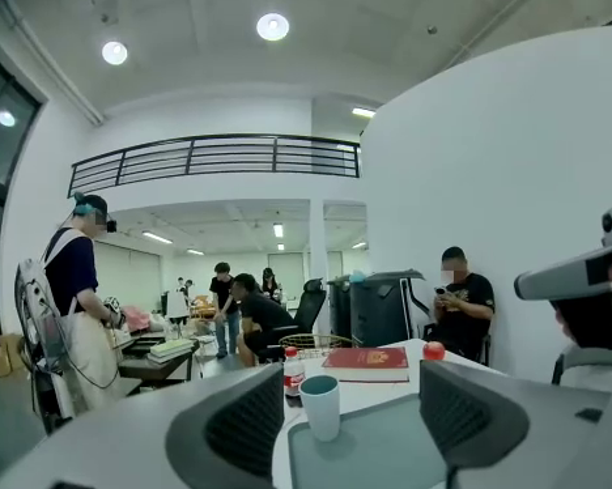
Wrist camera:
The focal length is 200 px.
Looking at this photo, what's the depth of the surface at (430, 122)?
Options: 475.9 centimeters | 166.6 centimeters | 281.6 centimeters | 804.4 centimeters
166.6 centimeters

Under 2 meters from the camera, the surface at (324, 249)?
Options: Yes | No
No

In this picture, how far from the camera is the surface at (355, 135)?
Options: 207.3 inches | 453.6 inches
207.3 inches

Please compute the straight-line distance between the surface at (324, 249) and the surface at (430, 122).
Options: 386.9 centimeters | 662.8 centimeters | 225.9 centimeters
225.9 centimeters

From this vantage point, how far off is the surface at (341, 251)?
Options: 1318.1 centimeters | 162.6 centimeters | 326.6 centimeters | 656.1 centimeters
656.1 centimeters

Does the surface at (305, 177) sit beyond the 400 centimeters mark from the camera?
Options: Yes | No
No

